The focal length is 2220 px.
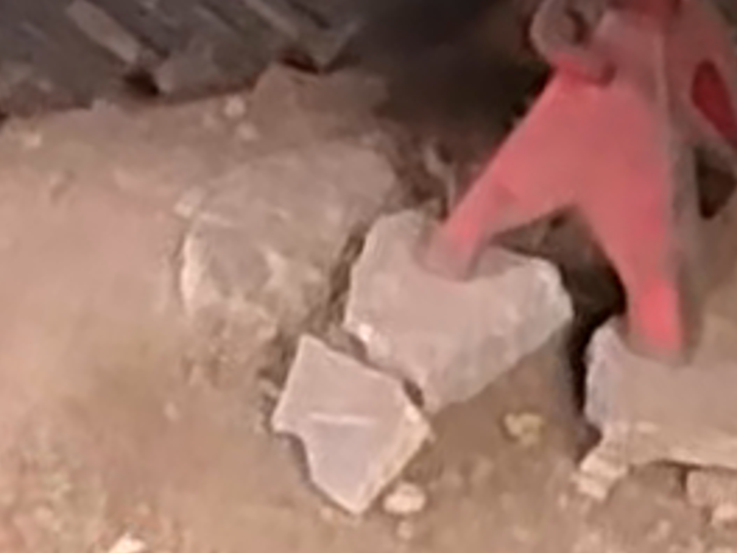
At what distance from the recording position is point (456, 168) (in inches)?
54.48

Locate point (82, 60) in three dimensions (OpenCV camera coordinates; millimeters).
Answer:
(-172, -131, 1342)

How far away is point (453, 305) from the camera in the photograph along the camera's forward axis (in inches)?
48.20

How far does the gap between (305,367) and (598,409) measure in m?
0.166

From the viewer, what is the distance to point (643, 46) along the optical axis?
3.806 feet

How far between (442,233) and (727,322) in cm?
16.7

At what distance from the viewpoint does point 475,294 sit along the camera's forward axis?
1.226 m

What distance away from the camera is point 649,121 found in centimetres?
117.6

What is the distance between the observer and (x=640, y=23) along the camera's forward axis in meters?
1.160

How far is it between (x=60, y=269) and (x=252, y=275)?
128 mm

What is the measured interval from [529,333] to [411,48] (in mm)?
337

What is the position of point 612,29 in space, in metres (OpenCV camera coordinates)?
(0.129, -0.130, 1.162)

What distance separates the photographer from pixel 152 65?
136.4 cm

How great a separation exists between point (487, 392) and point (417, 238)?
0.335 ft

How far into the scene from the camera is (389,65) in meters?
1.489

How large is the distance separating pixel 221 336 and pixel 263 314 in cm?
2.8

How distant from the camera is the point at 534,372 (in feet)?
4.031

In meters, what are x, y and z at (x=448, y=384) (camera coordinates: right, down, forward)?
(0.043, 0.058, 1.200)
